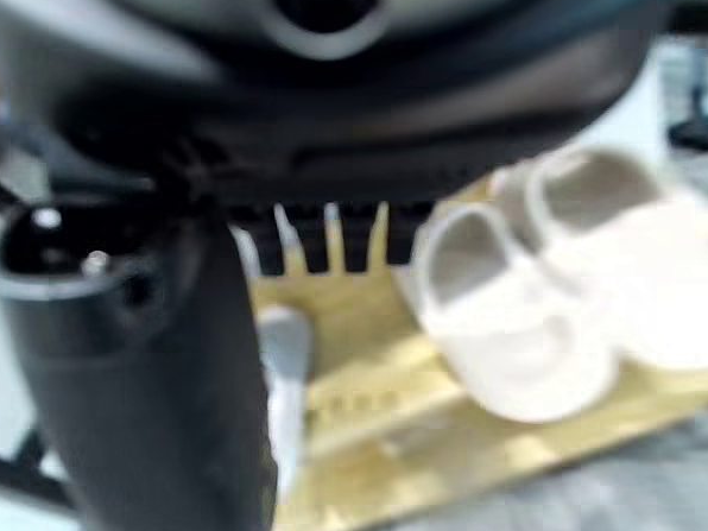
Question: Pixel (73, 196) — depth in meters?
Answer: 0.063

Question: Tell which is farther away: pixel (242, 24) or pixel (138, 425).
Answer: pixel (138, 425)

Question: Pick the nearer of pixel (208, 127) and pixel (251, 479).
Answer: pixel (208, 127)

Question: Let me know the depth of pixel (95, 450). Use meters.
Answer: 0.069

Question: How far is pixel (73, 196) to pixel (95, 450) in meters?
Answer: 0.049

Question: How far does pixel (252, 327) lie from the point of view of this shot in meters?
Answer: 0.089

